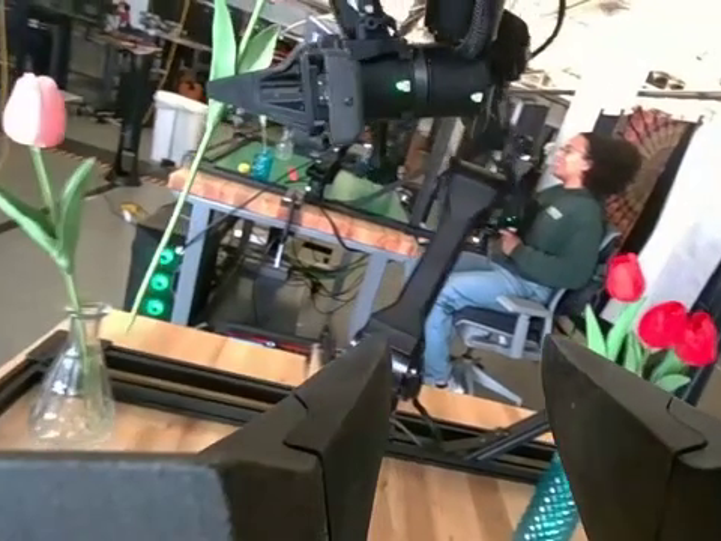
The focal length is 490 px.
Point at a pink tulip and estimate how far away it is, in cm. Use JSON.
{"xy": [36, 113], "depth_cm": 33.0}
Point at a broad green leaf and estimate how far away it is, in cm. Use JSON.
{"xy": [72, 193], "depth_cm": 36.4}
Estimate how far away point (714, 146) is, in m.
2.789
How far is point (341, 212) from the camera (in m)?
1.649
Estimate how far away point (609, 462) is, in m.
0.076
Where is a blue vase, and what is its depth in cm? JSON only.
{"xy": [550, 517], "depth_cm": 50.9}
